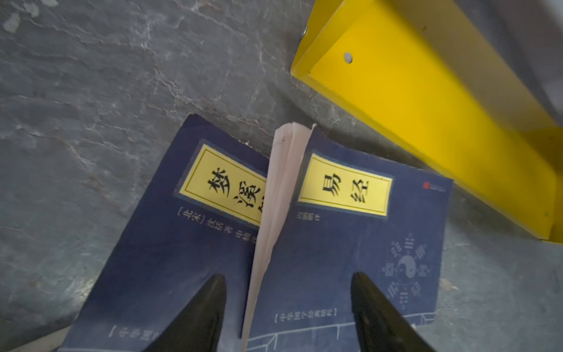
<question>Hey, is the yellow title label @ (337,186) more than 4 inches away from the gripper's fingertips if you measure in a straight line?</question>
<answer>no</answer>
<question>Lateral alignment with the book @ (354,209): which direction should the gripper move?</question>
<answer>right</answer>
